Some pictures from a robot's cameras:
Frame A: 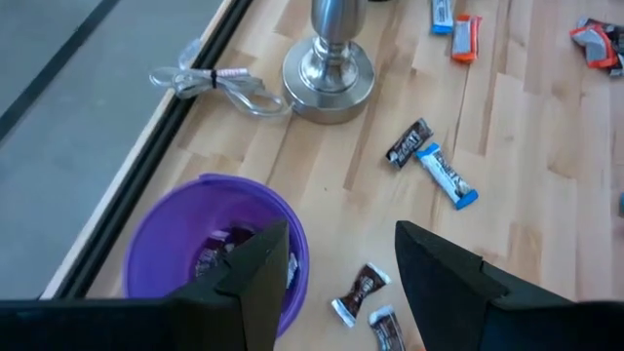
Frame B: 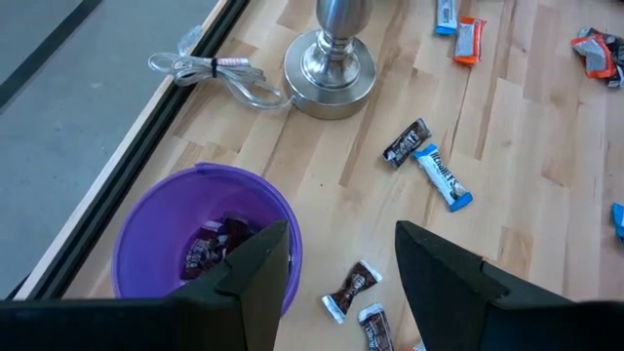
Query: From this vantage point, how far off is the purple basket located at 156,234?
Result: Approximately 29.1cm.
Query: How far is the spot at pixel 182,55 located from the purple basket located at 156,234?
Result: Approximately 23.5cm.
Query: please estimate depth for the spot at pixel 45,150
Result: Approximately 121.8cm.
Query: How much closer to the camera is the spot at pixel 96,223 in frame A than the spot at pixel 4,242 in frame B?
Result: 74.5cm.
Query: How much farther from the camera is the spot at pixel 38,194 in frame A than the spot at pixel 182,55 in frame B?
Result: 80.5cm.
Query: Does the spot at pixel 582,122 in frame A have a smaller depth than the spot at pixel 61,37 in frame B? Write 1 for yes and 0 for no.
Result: 1
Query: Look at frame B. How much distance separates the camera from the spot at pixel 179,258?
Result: Approximately 34.2cm.
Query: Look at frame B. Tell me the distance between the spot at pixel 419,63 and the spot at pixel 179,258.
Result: Approximately 42.7cm.
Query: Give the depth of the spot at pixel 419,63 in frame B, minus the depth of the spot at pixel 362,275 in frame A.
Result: 12.0cm.
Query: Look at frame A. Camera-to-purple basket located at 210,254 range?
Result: Approximately 34.6cm.
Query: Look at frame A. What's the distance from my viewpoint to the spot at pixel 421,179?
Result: Approximately 41.5cm.
